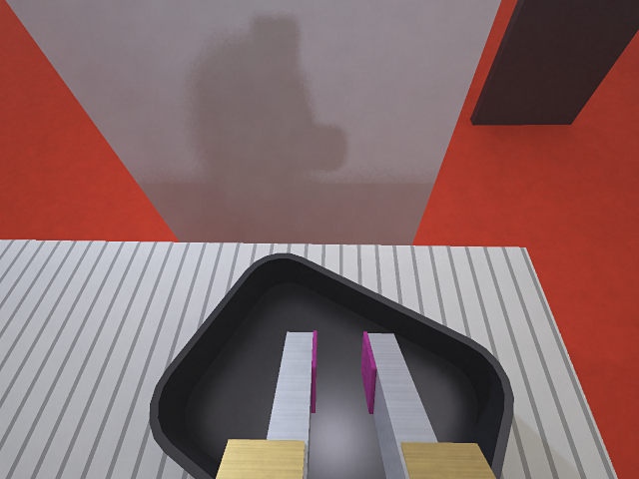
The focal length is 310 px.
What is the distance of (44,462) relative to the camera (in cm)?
26.3

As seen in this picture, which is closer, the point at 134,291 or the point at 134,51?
the point at 134,291

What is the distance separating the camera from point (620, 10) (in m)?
1.439

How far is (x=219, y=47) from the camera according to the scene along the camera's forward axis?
51.9 centimetres

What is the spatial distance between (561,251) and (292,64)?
149.0cm

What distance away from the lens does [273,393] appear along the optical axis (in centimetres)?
28.3

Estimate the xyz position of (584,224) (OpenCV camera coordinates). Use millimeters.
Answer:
(1274, -74, 1501)

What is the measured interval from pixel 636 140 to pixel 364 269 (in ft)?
7.891

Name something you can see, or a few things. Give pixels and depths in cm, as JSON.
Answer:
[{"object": "bin", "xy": [343, 433], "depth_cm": 26.4}]

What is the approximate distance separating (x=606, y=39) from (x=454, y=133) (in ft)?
2.531

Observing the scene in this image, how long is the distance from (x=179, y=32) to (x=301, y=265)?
46.0 centimetres

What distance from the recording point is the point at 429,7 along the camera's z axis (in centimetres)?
46.1

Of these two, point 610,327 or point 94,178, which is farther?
point 94,178

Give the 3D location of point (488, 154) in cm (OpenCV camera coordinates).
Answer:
(97.9, -49.4, 180.8)

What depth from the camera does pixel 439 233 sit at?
59.23 inches

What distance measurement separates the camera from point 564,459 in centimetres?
25.0

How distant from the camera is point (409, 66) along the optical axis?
1.741 ft

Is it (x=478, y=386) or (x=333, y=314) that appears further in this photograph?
(x=333, y=314)
